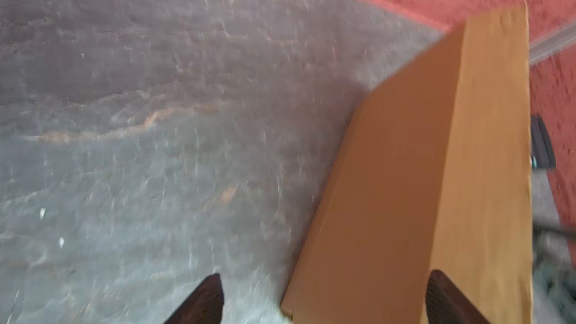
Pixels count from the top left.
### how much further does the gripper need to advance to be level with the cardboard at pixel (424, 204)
~8.5cm

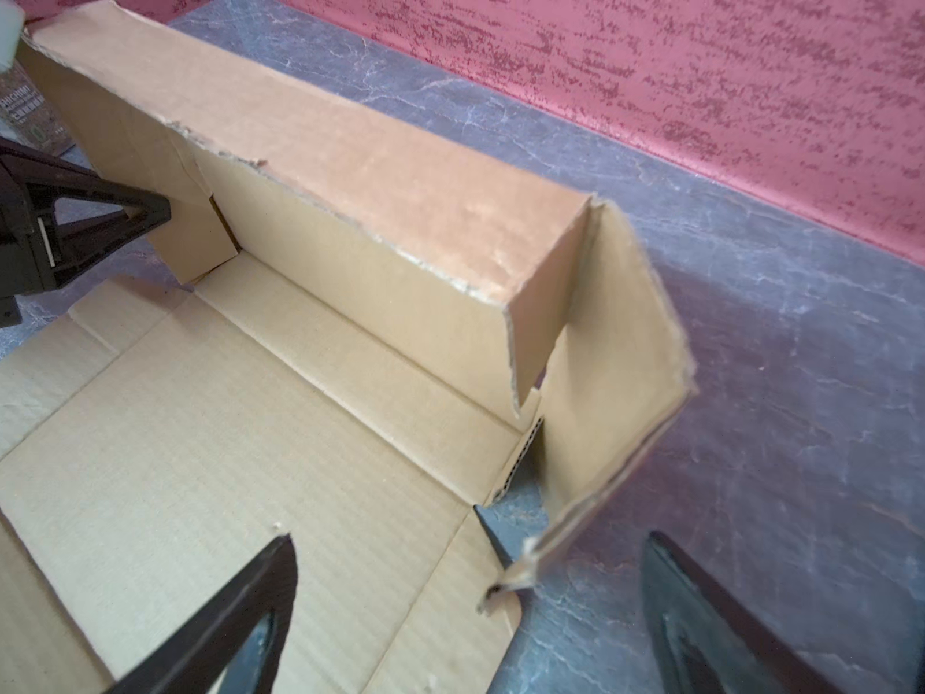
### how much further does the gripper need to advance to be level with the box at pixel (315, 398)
~15.3cm

